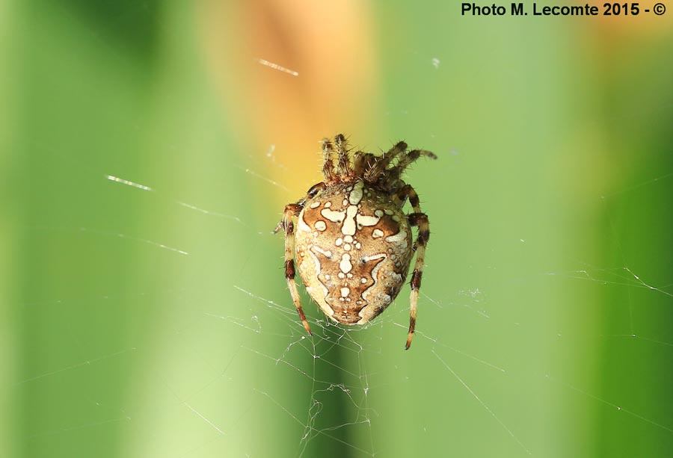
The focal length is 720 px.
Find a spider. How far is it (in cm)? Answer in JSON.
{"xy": [357, 234], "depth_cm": 5.8}
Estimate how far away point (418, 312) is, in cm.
6.2
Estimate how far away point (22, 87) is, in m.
0.063
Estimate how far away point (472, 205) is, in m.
0.061
